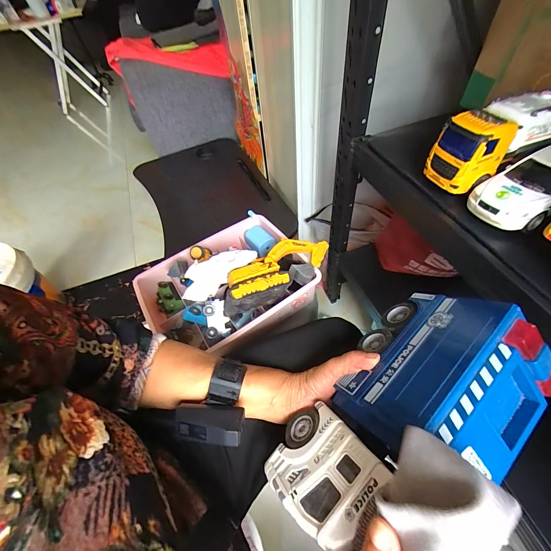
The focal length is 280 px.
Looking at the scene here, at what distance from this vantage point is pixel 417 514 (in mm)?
160

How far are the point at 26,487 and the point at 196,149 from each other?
1.110m

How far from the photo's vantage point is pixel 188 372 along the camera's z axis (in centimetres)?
31.3

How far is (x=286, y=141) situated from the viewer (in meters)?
1.016

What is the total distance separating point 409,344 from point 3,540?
302 mm

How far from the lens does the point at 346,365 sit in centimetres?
30.3

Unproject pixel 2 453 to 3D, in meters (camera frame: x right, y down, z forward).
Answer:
(-0.114, 0.074, 0.117)

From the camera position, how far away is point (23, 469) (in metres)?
0.120

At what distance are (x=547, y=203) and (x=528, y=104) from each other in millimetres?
122

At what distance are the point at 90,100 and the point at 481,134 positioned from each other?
2411mm

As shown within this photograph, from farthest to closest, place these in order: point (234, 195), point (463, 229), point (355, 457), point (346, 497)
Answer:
point (234, 195)
point (463, 229)
point (355, 457)
point (346, 497)

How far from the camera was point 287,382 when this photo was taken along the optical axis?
0.328 m

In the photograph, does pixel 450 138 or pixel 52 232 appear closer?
pixel 450 138

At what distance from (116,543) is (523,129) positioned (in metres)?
0.499

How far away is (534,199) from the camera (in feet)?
0.985

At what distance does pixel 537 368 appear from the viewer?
0.240 m

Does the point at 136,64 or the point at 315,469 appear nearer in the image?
the point at 315,469

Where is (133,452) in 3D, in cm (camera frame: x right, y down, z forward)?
(-10.2, 12.8, 20.2)

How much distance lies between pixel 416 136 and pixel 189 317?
52.6 cm

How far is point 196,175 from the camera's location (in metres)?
1.035

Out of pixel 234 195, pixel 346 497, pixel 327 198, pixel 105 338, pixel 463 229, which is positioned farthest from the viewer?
pixel 234 195

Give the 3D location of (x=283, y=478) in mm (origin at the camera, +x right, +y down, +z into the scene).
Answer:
(7, 189, 261)

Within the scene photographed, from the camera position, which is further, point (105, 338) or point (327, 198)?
point (327, 198)
